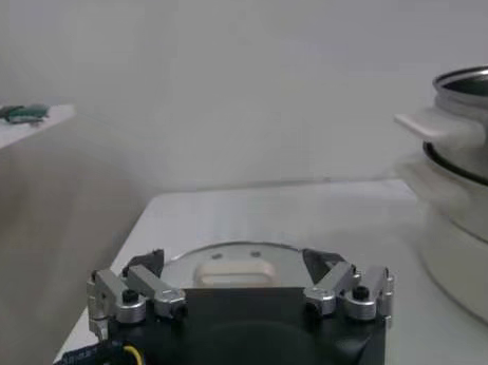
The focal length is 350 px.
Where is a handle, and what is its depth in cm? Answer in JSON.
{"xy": [444, 130], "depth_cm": 29.9}
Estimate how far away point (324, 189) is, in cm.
65.3
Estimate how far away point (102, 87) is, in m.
0.666
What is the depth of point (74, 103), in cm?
68.3
